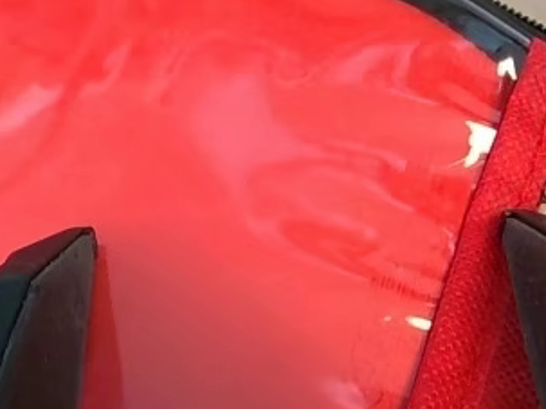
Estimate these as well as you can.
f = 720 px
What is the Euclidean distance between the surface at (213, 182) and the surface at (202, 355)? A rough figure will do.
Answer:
about 31 millimeters
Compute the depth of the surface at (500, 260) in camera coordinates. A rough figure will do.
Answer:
about 121 millimeters
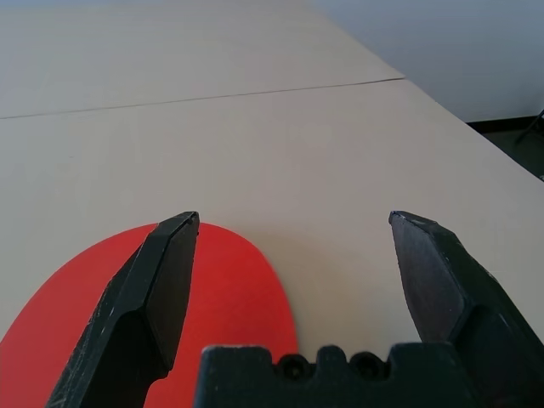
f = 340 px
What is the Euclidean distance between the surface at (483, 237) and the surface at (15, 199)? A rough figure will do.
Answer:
about 350 millimeters
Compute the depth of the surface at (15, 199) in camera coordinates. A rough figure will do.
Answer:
about 269 millimeters
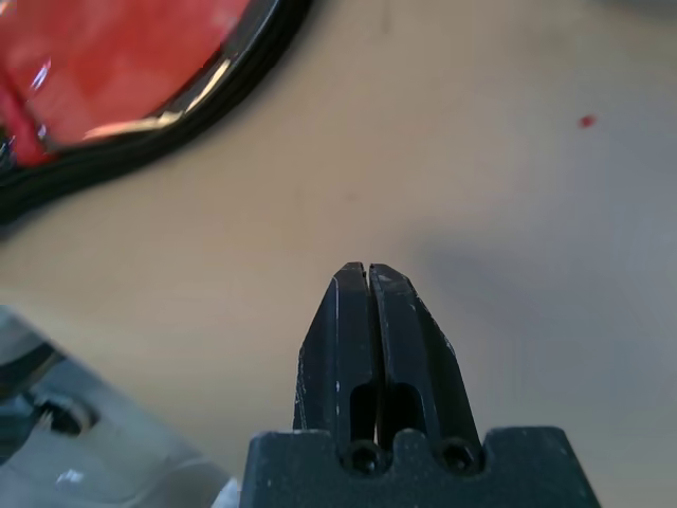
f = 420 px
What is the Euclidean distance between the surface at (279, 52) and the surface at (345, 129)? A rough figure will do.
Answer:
about 36 millimeters
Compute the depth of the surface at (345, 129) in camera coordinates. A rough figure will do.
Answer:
about 153 millimeters
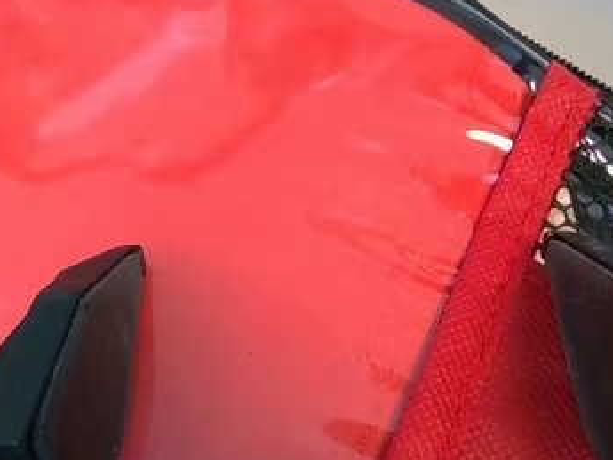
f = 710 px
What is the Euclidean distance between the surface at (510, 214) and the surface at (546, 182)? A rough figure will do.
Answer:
about 10 millimeters
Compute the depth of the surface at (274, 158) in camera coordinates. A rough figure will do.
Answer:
about 134 millimeters
